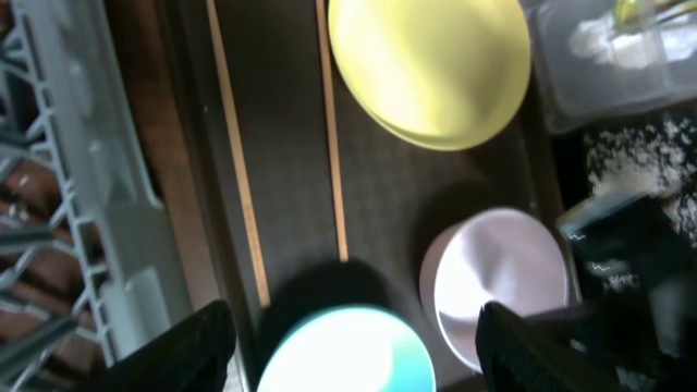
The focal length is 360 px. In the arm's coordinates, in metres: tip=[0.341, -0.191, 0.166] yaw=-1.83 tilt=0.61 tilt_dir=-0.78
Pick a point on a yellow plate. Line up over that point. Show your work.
Yellow plate: at (431, 54)
Going straight down, the gripper lands at: (272, 257)
Offset right in the image ~ 0.127 m
Offset up in the image ~ 0.167 m
Image right, in the arm's axes = (cos(yaw), sin(yaw)) = (cos(-1.83), sin(-1.83)) = (-0.256, -0.967)
Image up, in the arm's axes = (-sin(yaw), cos(yaw)) = (0.967, -0.256)
Move = offset right * image right + offset up * image up = 0.127 * (-0.256, -0.967) + 0.167 * (0.967, -0.256) = (0.129, -0.166) m
New position = tip + move = (0.341, -0.191) + (0.129, -0.166) = (0.470, -0.357) m
Distance to move = sqrt(0.129**2 + (-0.166)**2) = 0.210 m
Lined up before the move (within 0.02 m)? 0.210 >= 0.02, so no
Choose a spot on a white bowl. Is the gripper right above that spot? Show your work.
White bowl: at (492, 260)
Going straight down, the gripper lands at: (272, 257)
Offset right in the image ~ 0.187 m
Offset up in the image ~ -0.007 m
Image right, in the arm's axes = (cos(yaw), sin(yaw)) = (cos(-1.83), sin(-1.83)) = (-0.256, -0.967)
Image up, in the arm's axes = (-sin(yaw), cos(yaw)) = (0.967, -0.256)
Move = offset right * image right + offset up * image up = 0.187 * (-0.256, -0.967) + (-0.007) * (0.967, -0.256) = (-0.055, -0.179) m
New position = tip + move = (0.341, -0.191) + (-0.055, -0.179) = (0.286, -0.370) m
Distance to move = sqrt((-0.055)**2 + (-0.179)**2) = 0.187 m
Lined up (within 0.02 m)? 0.187 >= 0.02, so no
